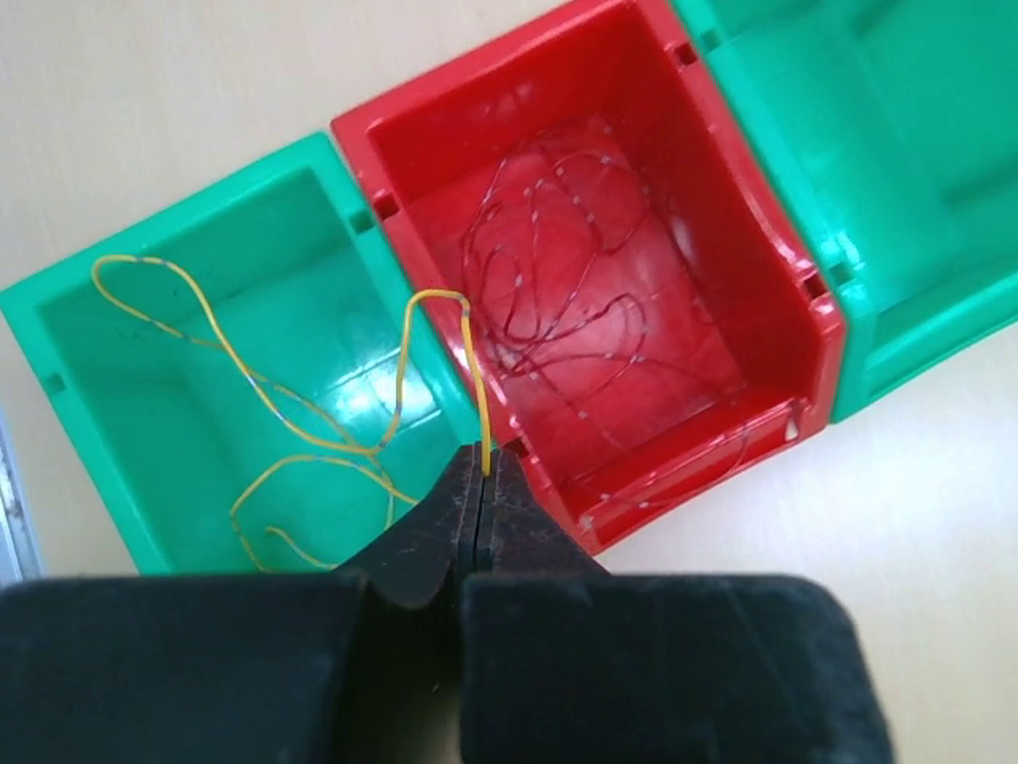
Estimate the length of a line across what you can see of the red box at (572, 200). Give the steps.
Physical size ≈ 17.8 cm
Edge pixels: (488, 44), (724, 478)
Size in the image = √((724 - 488)² + (478 - 44)²) = 494 px
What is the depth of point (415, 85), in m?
0.20
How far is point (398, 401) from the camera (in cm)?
27.3
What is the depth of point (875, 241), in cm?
28.2
